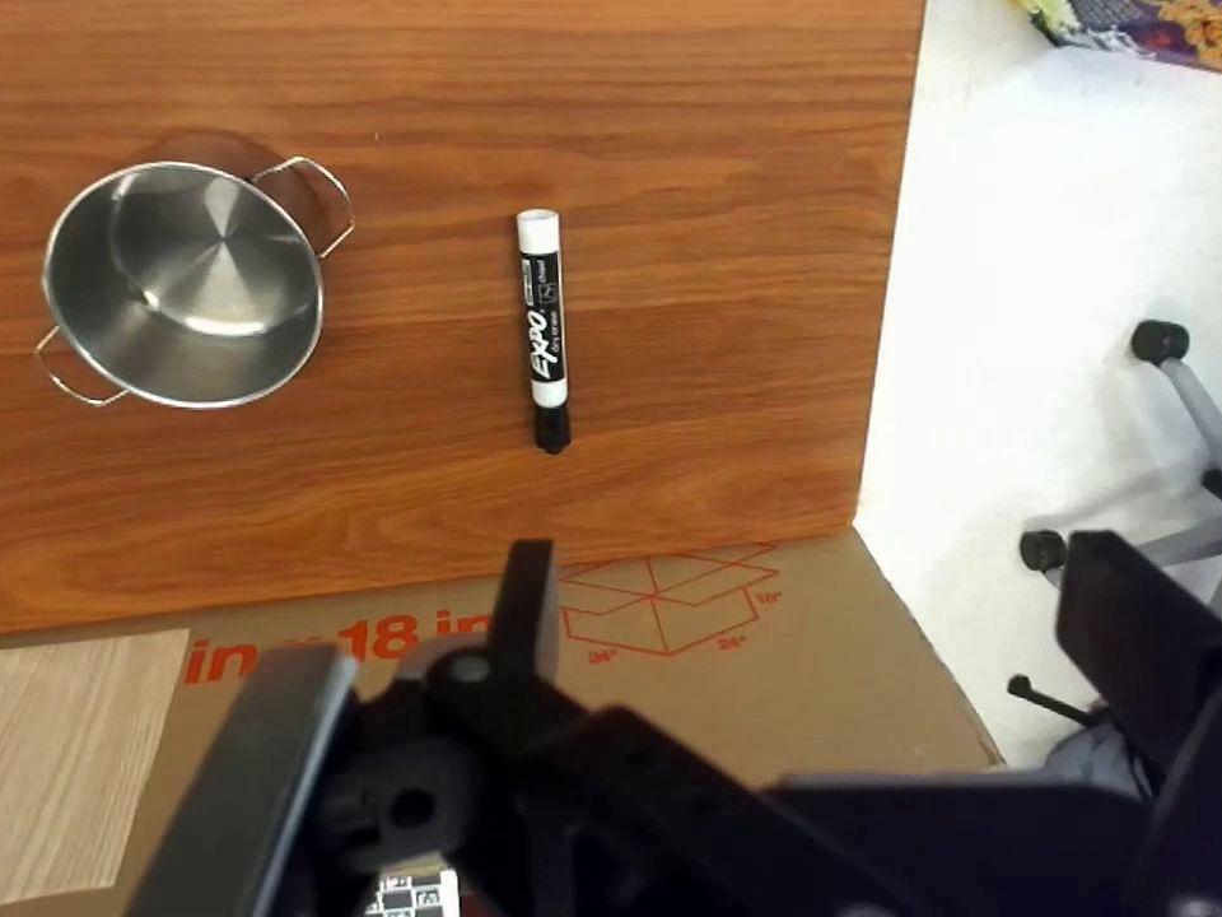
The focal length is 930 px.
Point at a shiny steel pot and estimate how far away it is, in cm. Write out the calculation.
Location: (84, 274)
Opposite edges: (155, 403), (213, 169)
Apparent size = sqrt((213 - 155)^2 + (403 - 169)^2) = 241 px
Actual size: about 10.1 cm
Depth = focal length * actual size / apparent size = 930 * 10.1 / 241 = 39.0 cm
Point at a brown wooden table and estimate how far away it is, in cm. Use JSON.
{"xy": [714, 420], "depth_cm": 49.0}
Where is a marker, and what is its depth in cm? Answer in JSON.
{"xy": [544, 317], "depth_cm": 42.6}
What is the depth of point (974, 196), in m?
1.106
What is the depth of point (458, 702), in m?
0.106
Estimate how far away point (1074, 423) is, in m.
1.289
